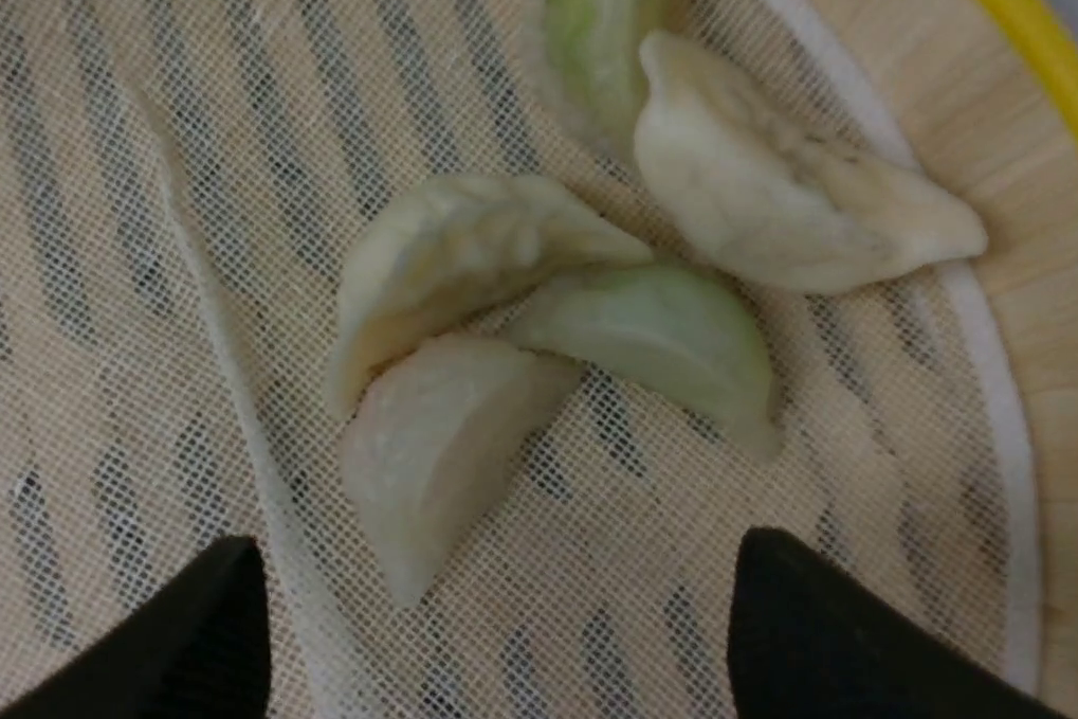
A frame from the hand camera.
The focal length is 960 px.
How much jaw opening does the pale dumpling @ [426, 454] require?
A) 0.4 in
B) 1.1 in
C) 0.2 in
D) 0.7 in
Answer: B) 1.1 in
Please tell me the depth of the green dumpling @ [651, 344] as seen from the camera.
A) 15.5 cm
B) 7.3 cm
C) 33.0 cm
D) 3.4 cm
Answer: A) 15.5 cm
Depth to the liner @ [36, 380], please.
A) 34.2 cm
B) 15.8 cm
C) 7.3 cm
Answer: B) 15.8 cm
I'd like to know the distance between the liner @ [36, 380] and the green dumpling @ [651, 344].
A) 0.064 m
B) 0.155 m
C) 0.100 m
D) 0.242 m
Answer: C) 0.100 m
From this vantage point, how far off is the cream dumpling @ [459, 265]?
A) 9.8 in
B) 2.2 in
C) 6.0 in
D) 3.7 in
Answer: C) 6.0 in
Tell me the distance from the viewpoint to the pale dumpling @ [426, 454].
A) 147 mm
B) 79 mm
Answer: A) 147 mm
